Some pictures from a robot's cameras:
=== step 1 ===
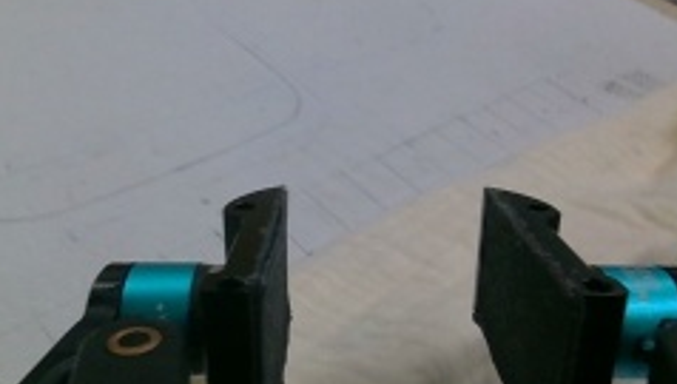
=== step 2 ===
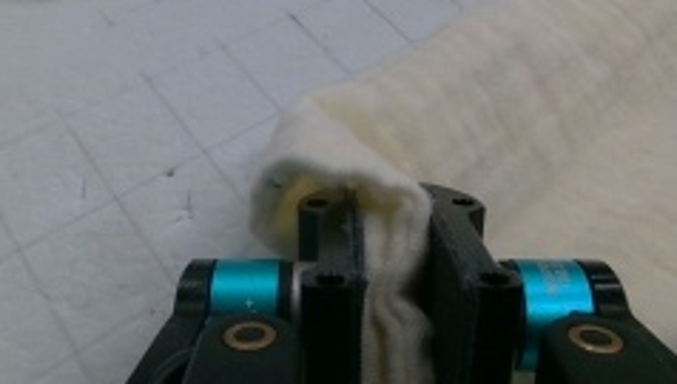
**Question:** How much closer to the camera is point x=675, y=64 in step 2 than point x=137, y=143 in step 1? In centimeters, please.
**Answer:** 6.0 cm

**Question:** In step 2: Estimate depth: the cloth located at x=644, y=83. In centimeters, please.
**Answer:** 15.7 cm

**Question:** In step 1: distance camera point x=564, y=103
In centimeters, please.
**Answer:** 32.0 cm

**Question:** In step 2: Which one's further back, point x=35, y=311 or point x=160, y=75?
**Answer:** Point x=160, y=75

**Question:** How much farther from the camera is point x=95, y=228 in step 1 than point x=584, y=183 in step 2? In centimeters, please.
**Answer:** 6.2 cm

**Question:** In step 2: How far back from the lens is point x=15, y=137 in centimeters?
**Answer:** 12.6 cm

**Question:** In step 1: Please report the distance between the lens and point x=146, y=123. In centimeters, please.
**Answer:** 23.5 cm

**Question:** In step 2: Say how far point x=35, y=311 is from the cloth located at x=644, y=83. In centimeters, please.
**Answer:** 14.7 cm

